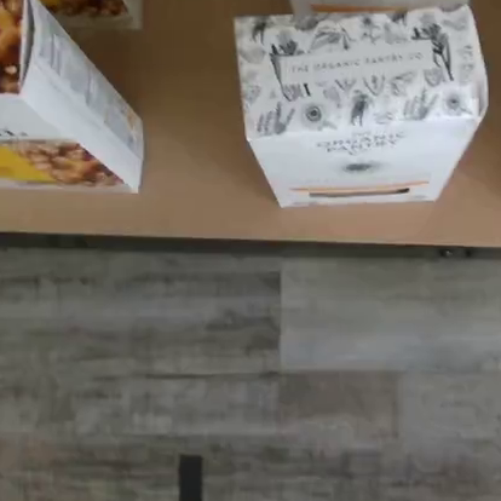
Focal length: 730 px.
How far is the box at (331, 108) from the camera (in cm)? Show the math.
Real size ≈ 12.2 cm
Endpoints: (245, 113), (487, 101)
Size in the image = √((487 - 245)² + (113 - 101)²) = 242 px
Distance from the camera = focal length · real size / size in the image = 730 · 12.2 / 242 = 36.8 cm
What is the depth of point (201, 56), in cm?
56.4
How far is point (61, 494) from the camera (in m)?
0.598
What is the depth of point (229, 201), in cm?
55.1
